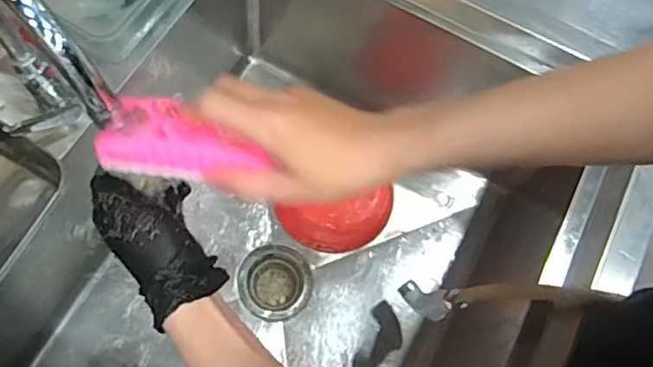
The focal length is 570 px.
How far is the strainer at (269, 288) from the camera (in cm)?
90.1
